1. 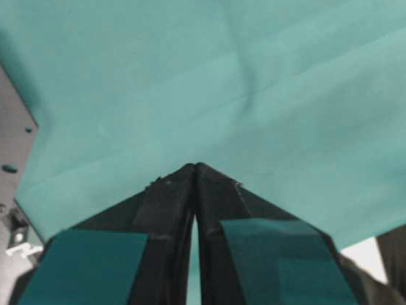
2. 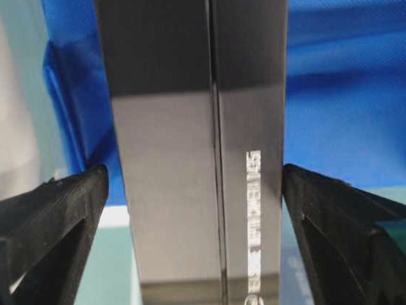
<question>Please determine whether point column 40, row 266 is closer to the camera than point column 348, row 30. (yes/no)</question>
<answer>yes</answer>
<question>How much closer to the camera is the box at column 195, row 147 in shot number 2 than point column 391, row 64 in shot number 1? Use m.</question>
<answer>0.313 m</answer>
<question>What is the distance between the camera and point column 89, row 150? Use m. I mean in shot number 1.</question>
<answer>approx. 0.419 m</answer>
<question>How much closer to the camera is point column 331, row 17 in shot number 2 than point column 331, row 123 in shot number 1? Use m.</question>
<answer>0.250 m</answer>
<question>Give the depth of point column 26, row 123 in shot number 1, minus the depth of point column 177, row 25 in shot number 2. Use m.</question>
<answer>0.250 m</answer>
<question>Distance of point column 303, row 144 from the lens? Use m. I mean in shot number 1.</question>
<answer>approx. 0.472 m</answer>
